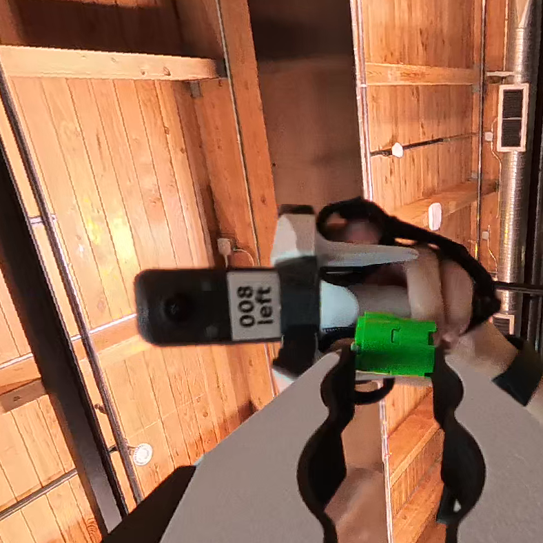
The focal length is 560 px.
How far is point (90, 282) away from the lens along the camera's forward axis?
3.177 metres

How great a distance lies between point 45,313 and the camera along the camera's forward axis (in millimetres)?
2511

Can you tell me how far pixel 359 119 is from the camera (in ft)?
10.122

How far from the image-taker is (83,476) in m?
2.694

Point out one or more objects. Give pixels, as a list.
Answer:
- wooden ceiling [22, 93]

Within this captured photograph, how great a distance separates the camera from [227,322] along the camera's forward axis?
334 millimetres

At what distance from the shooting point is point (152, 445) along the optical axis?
3.473 m

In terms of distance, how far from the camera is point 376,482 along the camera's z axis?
3774 millimetres

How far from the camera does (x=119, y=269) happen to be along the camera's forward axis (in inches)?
130.30
